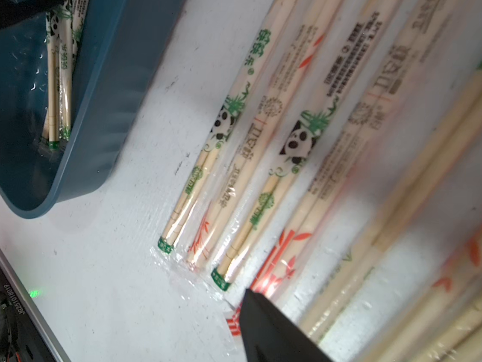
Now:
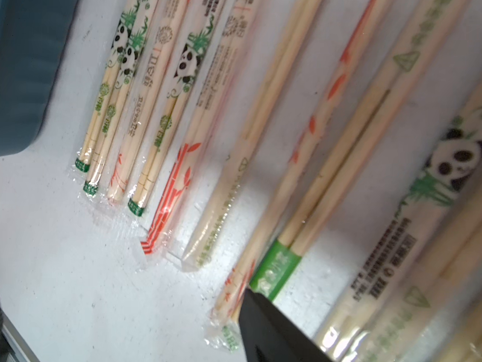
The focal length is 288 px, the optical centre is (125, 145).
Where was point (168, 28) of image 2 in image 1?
[278, 101]
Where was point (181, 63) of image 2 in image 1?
[291, 141]
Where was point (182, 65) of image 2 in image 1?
[292, 144]
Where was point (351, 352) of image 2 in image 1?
out of view
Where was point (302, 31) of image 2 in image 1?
[464, 140]
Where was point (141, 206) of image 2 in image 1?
[227, 281]
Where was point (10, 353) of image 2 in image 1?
out of view
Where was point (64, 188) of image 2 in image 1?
[134, 237]
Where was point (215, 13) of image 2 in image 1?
[340, 95]
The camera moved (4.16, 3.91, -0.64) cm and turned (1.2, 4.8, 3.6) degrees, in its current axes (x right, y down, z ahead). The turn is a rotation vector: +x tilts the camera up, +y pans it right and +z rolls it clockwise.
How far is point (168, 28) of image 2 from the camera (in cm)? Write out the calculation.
Match in image 1: (278, 101)
Lens distortion: small, but non-square pixels can throw off triangulation
Depth by eye ≈ 16.8 cm
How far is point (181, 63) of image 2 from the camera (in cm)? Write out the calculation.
Match in image 1: (291, 141)
Lens distortion: small
With the camera's turn undone = (291, 141) rotated by (-1.2, -4.8, -3.6) degrees = (260, 138)
Parallax in x = 260 - 181 = 79 px
Pixels from centre = 260 - 125 = 135 px
Depth = (focal length × move right - pixels from centre × move ahead) / parallax = (288 × 4.16 - 135 × (-0.64)) / 79 = (1198.08 - (-86.4)) / 79 = 1284.48 / 79 = 16.3 cm
